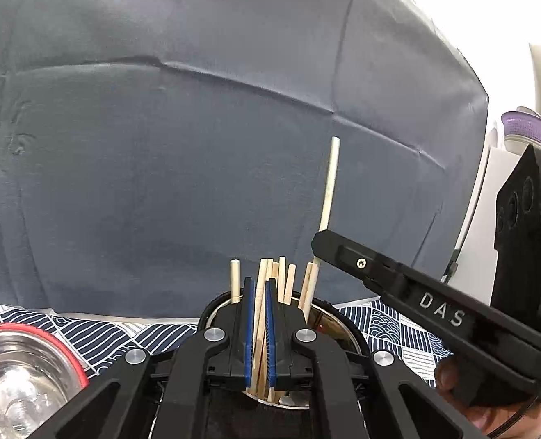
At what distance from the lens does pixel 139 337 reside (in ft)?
0.890

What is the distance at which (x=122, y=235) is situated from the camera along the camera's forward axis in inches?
9.74

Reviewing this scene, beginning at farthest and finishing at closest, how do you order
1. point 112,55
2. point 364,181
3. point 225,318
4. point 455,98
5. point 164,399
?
point 455,98, point 364,181, point 112,55, point 225,318, point 164,399

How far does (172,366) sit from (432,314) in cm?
8.8

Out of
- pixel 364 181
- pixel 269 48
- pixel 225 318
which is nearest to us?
pixel 225 318

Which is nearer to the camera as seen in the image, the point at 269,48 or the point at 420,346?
the point at 269,48

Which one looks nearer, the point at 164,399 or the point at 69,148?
the point at 164,399

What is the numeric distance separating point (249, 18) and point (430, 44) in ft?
1.209

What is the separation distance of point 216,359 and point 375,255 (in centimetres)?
9.5

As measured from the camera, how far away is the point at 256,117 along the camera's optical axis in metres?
0.260

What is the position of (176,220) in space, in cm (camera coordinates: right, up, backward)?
(-10.4, -0.1, -26.8)

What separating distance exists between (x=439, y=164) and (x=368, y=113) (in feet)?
0.803

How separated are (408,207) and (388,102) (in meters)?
0.204

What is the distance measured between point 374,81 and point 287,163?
0.185m

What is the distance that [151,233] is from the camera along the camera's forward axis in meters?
0.261

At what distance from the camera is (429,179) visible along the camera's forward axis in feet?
1.420

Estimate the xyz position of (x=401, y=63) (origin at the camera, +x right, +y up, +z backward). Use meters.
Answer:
(0.216, 0.252, -0.311)

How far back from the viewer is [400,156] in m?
0.373

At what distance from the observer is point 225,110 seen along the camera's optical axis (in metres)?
0.244

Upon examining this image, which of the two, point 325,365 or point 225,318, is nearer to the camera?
point 325,365

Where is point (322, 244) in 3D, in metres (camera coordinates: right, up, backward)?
(0.033, -0.016, -0.158)

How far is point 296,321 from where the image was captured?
0.295ft

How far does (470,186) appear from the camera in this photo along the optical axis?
0.543m
